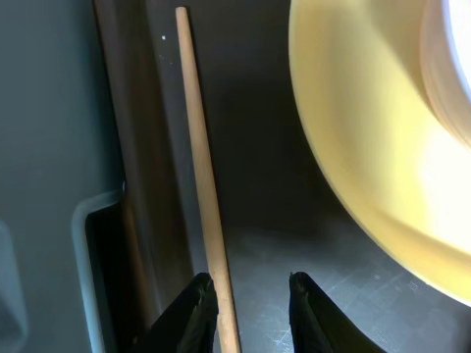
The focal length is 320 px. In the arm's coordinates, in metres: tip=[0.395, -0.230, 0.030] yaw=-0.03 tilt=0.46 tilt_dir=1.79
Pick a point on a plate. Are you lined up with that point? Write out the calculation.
Plate: at (451, 210)
Where the gripper would land: (255, 260)
Error right in the image: about 0.069 m
Error up in the image: about 0.023 m
Image right, in the arm's axes = (cos(yaw), sin(yaw)) = (cos(-0.03), sin(-0.03)) = (1.000, -0.030)
Image up, in the arm's axes = (-sin(yaw), cos(yaw)) = (0.030, 1.000)
Move = error right * image right + error up * image up = 0.069 * (1.000, -0.030) + 0.023 * (0.030, 1.000) = (0.070, 0.021) m
Target = tip + move = (0.395, -0.230) + (0.070, 0.021) = (0.465, -0.209) m
Distance to move = sqrt(0.070^2 + 0.021^2) = 0.073 m
Lined up (within 0.02 m)? 0.073 >= 0.02, so no
